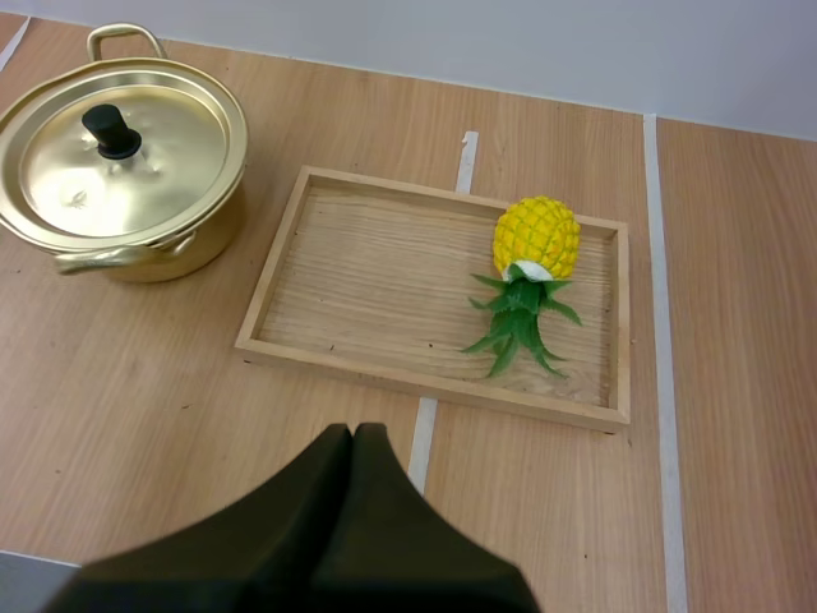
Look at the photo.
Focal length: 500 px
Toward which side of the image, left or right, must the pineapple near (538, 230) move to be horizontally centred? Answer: Left.
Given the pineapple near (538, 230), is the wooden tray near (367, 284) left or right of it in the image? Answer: Left.
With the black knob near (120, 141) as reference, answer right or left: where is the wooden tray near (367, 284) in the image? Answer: Right.
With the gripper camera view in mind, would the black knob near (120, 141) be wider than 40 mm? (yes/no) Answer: No.
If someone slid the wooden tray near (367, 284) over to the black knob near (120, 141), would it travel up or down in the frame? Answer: Up.
